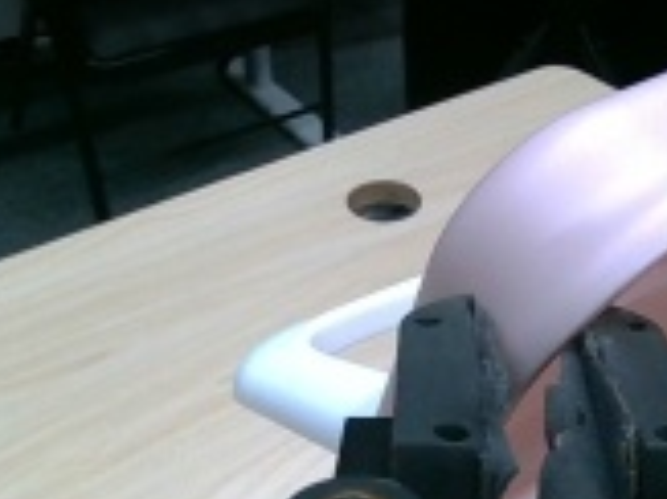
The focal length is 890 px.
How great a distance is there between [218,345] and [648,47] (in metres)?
1.096

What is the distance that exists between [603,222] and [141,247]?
0.488m

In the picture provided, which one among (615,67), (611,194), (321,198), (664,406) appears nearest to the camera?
(664,406)

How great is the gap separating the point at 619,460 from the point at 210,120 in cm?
191.6

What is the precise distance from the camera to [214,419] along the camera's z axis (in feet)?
1.469

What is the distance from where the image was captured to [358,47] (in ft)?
7.430

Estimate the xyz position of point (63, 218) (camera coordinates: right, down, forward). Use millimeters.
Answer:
(-477, -50, 1678)

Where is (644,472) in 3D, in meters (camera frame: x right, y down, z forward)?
(0.027, 0.019, 0.073)

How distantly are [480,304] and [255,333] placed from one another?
1.277ft

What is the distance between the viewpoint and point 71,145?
6.178 ft

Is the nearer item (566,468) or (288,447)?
(566,468)

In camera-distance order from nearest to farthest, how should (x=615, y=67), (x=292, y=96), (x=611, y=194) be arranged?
1. (x=611, y=194)
2. (x=615, y=67)
3. (x=292, y=96)

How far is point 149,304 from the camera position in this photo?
522 mm

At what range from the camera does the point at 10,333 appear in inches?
19.97

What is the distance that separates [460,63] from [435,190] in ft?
3.525

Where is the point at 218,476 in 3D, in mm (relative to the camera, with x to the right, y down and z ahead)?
(-53, 107, 419)

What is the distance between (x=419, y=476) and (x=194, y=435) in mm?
377

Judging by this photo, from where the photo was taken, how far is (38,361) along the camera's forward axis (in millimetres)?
488

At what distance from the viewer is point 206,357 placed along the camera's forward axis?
484mm

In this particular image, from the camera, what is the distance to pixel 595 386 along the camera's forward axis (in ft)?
0.299

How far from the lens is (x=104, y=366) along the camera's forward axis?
48.2 cm

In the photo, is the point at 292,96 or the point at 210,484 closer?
the point at 210,484

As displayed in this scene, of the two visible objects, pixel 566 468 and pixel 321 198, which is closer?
pixel 566 468
